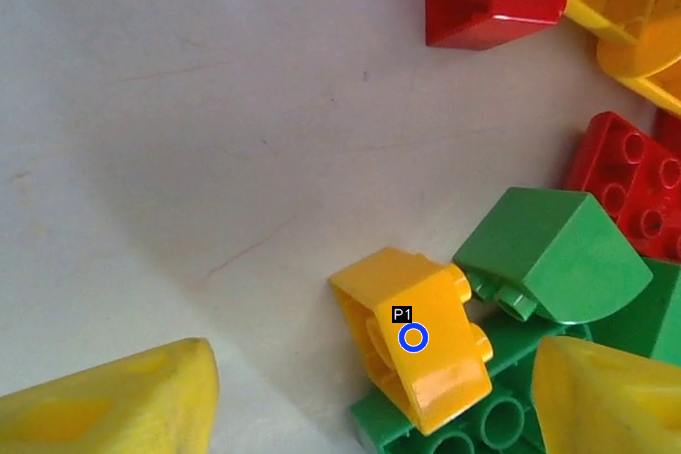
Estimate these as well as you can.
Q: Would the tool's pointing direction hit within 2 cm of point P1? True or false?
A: True
